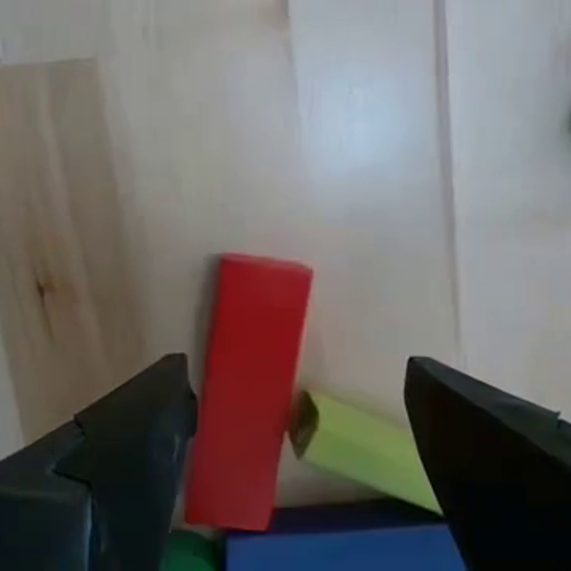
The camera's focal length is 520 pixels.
After rotating this photo by 360 degrees, is the blue block @ (343, 546) to the right or left of the red bar?
=> right
Which side of the red bar, right or left from the camera's view, is farther from the yellow-green block @ (367, 452) for a hand to reach in?
=> left
